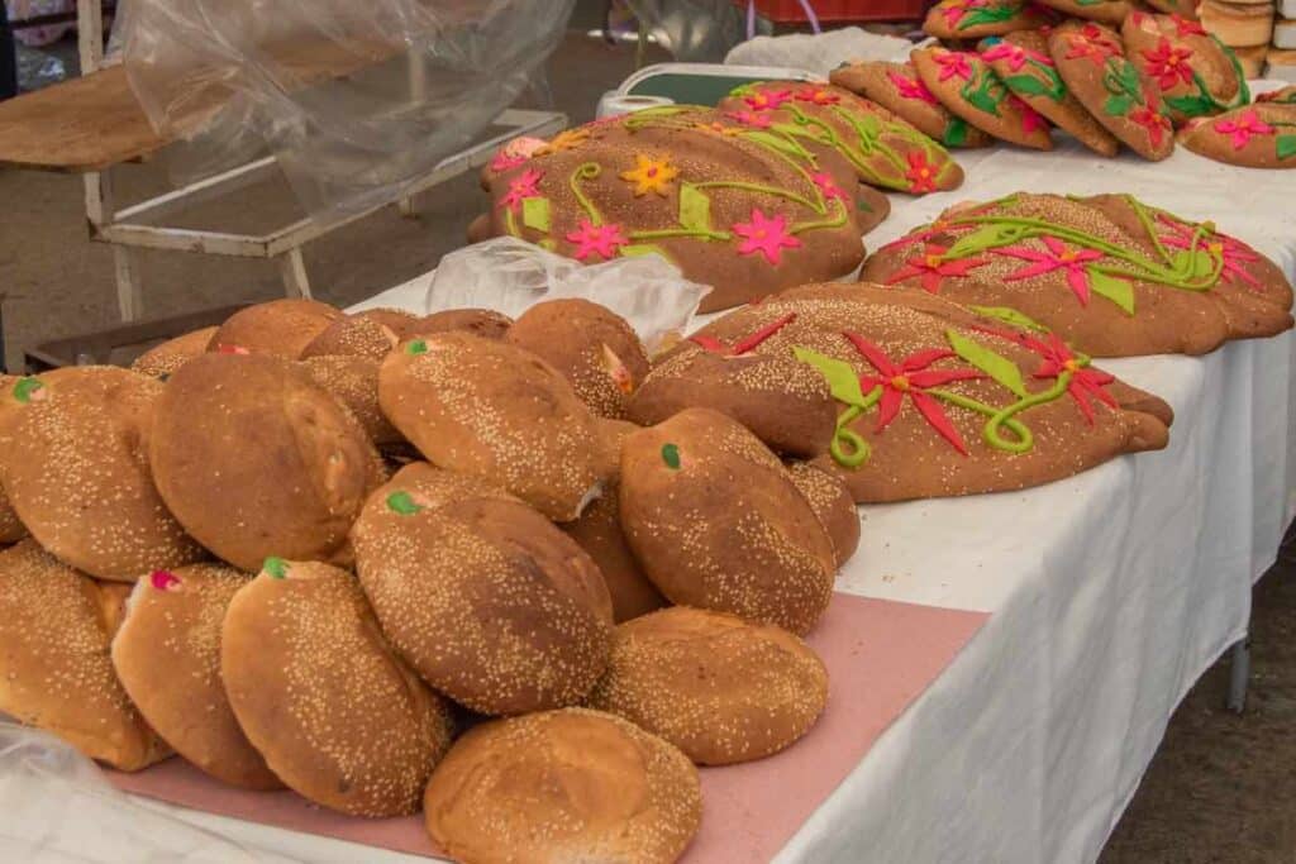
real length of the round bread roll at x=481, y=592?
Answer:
0.2 m
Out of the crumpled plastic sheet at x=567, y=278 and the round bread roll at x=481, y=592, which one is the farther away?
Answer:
the crumpled plastic sheet
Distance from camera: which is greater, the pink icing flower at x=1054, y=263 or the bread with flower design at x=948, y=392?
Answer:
the pink icing flower
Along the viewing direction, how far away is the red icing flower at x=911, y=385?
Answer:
2.0 m
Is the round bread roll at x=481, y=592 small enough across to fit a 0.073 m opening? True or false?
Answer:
false
